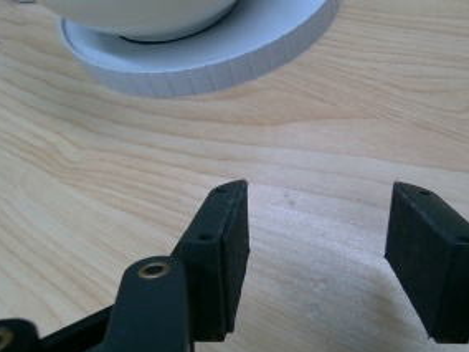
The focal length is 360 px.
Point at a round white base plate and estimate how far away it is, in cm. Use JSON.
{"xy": [270, 28], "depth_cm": 17.7}
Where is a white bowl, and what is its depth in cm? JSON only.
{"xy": [137, 20], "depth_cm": 15.2}
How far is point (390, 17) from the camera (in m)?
0.20
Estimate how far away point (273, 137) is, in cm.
15.8
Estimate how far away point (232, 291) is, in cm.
8.0
